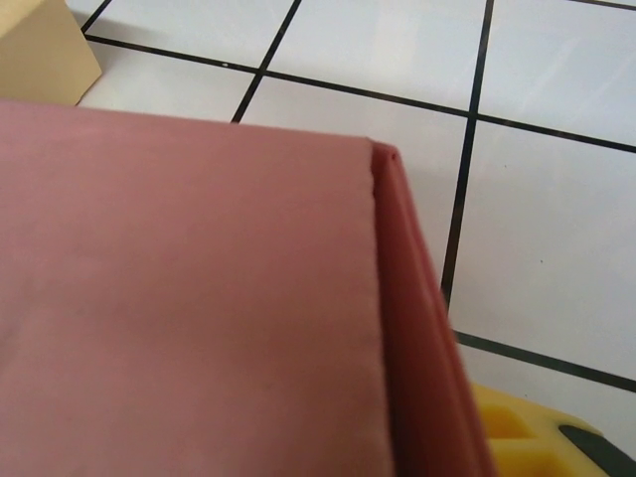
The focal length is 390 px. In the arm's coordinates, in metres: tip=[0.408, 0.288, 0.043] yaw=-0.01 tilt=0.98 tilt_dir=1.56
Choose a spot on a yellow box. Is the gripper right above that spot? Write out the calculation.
Yellow box: pixel (50, 65)
Going straight down, the gripper lands at: (326, 404)
Gap right in the picture ~ -0.109 m
Gap up in the picture ~ 0.126 m
Picture right, in the arm's axes = (cos(yaw), sin(yaw)) = (cos(-0.01), sin(-0.01)) = (1.000, -0.010)
Picture up, in the arm's axes = (-sin(yaw), cos(yaw)) = (0.010, 1.000)
Move = gap right * picture right + gap up * picture up = -0.109 * (1.000, -0.010) + 0.126 * (0.010, 1.000) = (-0.108, 0.127) m
New position = tip + move = (0.408, 0.288) + (-0.108, 0.127) = (0.300, 0.415) m
Length of the move = sqrt((-0.108)**2 + 0.127**2) = 0.167 m
Lined up (within 0.02 m)? 0.167 >= 0.02, so no
